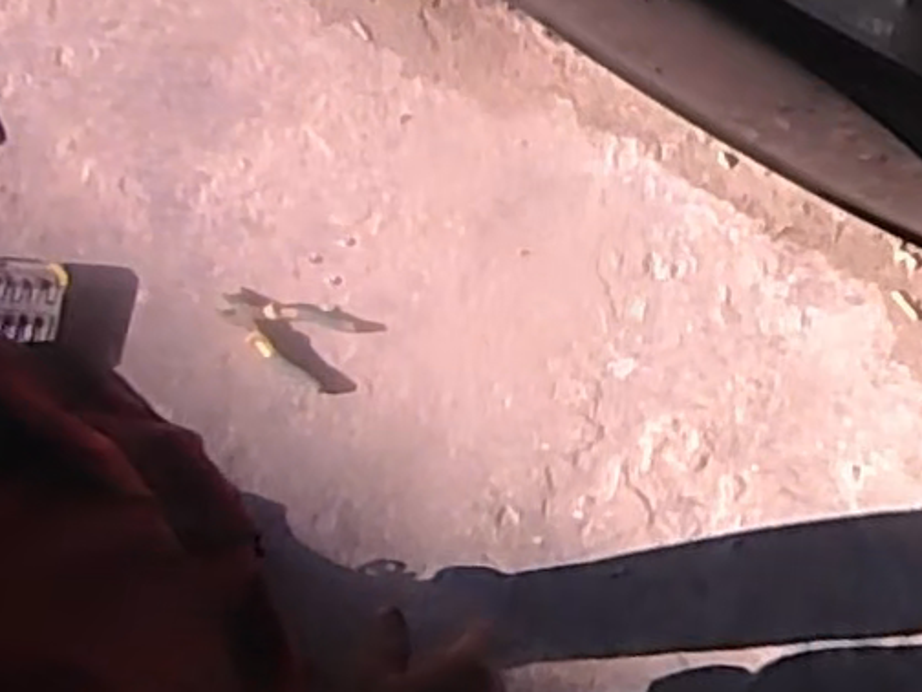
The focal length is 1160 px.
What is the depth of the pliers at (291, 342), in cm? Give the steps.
Opposite edges: (222, 296), (385, 329)
Actual span across the view ≈ 22.2 cm
Span in the image = √((385 - 222)² + (329 - 296)²) = 166 px
Distance = focal length · actual span / span in the image = 1160 · 22.2 / 166 = 155.1 cm
